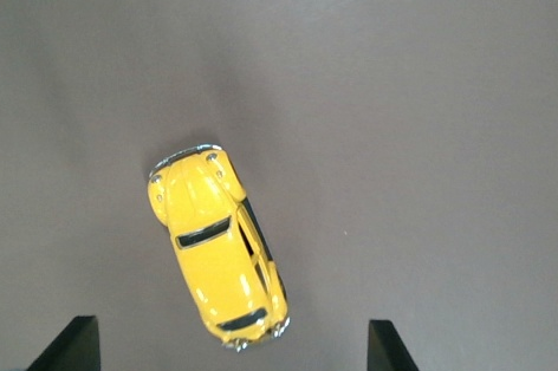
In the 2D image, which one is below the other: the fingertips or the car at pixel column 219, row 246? the fingertips
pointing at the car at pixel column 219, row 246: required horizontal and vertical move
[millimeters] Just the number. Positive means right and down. -12, -13
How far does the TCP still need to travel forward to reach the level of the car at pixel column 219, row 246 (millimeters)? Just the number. 58
